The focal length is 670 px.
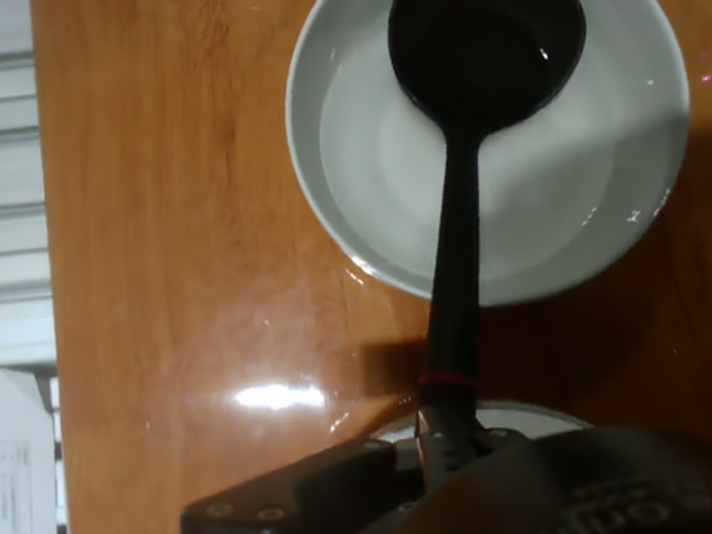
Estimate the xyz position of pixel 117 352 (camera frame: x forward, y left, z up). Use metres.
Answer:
(0.373, 0.134, -0.048)

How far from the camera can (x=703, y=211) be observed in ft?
1.247

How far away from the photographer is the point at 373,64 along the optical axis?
0.364m

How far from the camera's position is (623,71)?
1.114ft

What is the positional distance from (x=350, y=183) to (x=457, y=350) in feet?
0.416

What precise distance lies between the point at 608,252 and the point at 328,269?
0.150 meters

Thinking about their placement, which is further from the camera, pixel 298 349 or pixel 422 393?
pixel 298 349

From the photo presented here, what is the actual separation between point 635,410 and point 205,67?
307 mm

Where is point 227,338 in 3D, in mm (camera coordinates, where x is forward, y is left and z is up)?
(374, 72, -40)

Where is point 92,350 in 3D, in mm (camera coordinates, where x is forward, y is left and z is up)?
(373, 148, -47)

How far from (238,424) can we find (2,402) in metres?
0.134

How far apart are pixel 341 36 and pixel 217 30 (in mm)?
88

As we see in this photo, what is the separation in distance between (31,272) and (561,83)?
307 millimetres

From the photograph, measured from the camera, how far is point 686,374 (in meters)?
0.372

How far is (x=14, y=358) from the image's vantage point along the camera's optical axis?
37.3 centimetres

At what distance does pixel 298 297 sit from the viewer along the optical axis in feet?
1.233

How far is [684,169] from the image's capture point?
382 mm

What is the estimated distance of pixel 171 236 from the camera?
37.9 centimetres

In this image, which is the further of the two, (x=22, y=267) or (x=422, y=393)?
(x=22, y=267)

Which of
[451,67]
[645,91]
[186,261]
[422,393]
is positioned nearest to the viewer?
[422,393]

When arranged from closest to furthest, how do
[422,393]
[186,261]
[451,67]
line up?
[422,393] < [451,67] < [186,261]

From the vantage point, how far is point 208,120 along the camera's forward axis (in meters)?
0.385
